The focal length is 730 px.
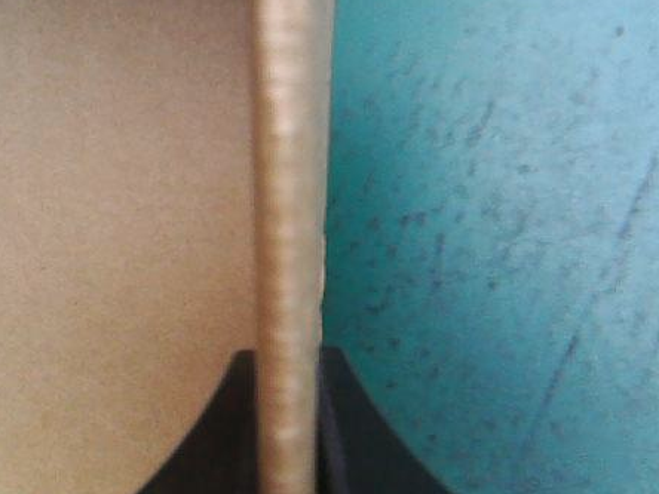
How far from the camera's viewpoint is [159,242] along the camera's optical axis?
0.188 m

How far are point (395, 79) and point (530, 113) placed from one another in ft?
0.137

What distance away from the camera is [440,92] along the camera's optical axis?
0.746ft

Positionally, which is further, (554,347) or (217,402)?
(554,347)

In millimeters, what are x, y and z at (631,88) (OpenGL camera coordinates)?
(86, 46, -216)

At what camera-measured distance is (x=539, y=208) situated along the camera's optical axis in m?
0.219

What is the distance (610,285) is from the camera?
0.703 ft

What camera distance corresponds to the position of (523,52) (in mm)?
223

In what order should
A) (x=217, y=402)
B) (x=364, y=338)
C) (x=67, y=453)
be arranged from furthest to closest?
(x=364, y=338) → (x=67, y=453) → (x=217, y=402)

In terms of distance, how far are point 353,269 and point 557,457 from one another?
7.7cm

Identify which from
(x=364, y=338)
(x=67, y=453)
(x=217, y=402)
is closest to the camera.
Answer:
(x=217, y=402)

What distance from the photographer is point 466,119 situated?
225mm

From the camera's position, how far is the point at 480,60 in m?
0.226

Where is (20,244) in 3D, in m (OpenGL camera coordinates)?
(-0.081, 0.001, -0.188)

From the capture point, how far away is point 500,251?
0.724 feet

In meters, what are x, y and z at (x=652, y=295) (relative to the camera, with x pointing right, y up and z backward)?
(0.089, -0.013, -0.212)

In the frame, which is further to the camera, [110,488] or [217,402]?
[110,488]

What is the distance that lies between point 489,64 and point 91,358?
0.144 m

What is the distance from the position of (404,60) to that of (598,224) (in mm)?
76

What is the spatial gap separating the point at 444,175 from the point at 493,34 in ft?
0.149

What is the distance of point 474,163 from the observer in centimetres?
22.4

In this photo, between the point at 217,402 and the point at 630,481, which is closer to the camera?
the point at 217,402

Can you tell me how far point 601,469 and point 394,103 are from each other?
120 millimetres
